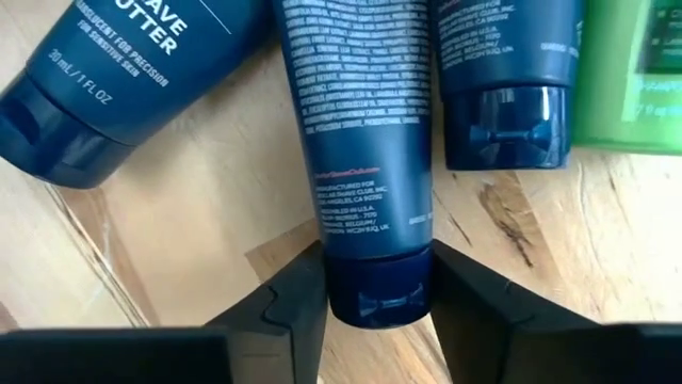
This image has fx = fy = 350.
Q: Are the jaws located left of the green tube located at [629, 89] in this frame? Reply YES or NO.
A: YES
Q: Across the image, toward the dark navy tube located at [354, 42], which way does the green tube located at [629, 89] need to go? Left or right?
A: Left
